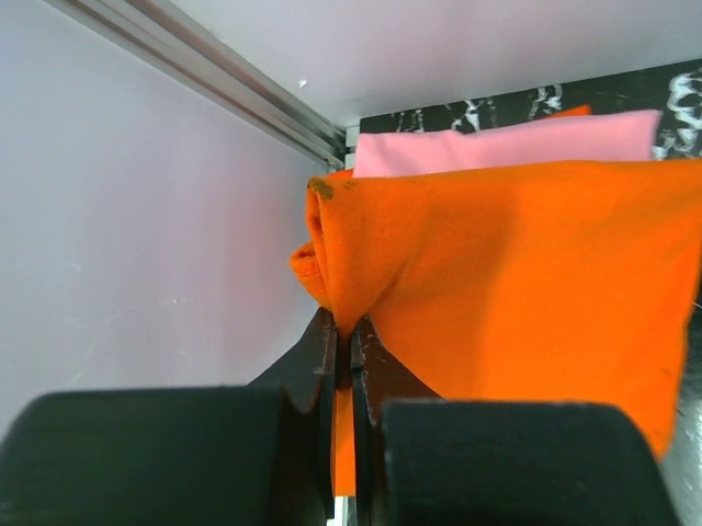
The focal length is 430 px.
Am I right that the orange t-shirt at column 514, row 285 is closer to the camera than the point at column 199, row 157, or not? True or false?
True
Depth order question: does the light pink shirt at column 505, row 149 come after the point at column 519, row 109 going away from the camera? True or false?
False
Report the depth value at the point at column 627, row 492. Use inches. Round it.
1 inch
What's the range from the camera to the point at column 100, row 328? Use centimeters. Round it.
25 centimeters
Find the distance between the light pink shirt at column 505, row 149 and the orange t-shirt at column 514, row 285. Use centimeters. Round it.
19 centimeters
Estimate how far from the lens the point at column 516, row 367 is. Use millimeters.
181 millimeters
